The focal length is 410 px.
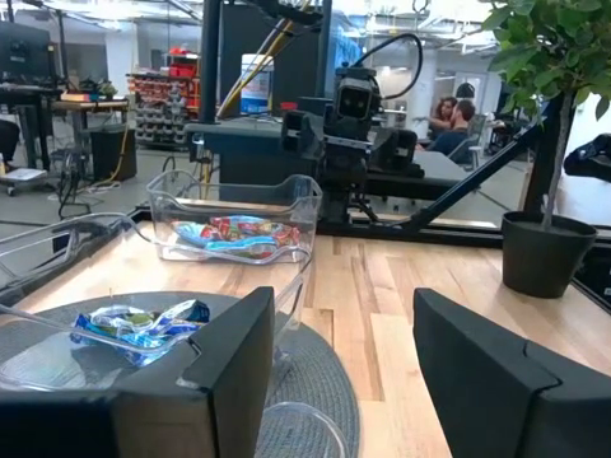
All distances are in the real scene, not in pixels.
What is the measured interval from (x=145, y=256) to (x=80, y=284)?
0.096 metres

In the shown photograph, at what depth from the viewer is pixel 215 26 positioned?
1.094 m

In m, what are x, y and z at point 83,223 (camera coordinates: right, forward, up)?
(-0.296, 0.548, 0.008)

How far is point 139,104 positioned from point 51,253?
13.410ft

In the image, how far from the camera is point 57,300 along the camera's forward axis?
395mm

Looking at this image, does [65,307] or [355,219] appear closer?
[65,307]

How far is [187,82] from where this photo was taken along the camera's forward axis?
409.0 cm

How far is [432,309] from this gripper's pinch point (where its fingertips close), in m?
0.026

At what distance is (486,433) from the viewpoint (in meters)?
0.071

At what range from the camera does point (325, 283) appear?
1.660 ft

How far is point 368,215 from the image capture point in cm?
74.5

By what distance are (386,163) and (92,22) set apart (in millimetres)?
4372

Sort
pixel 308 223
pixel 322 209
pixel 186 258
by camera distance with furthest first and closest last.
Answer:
pixel 322 209 → pixel 308 223 → pixel 186 258

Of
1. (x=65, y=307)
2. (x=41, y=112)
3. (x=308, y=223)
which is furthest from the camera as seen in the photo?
(x=41, y=112)

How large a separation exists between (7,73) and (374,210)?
12.372 ft

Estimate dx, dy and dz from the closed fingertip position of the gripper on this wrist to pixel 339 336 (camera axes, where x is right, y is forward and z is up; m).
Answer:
(0.022, 0.290, -0.084)

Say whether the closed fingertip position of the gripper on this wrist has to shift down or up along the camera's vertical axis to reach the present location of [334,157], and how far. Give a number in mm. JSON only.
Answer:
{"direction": "up", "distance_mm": 143}

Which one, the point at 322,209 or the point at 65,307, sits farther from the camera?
the point at 322,209

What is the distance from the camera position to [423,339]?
3.80 inches

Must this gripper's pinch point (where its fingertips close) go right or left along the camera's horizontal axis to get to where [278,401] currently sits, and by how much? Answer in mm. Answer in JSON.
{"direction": "left", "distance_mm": 30}

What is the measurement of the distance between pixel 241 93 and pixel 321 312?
107.6cm

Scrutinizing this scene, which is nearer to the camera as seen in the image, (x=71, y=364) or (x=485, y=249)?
(x=71, y=364)

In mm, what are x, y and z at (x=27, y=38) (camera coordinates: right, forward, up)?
(-2261, 3332, 1547)

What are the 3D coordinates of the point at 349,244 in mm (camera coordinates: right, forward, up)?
(68, 634, -25)

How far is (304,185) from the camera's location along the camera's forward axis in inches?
27.72

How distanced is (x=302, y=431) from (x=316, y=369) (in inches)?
3.02

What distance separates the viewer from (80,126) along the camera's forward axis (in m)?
3.521
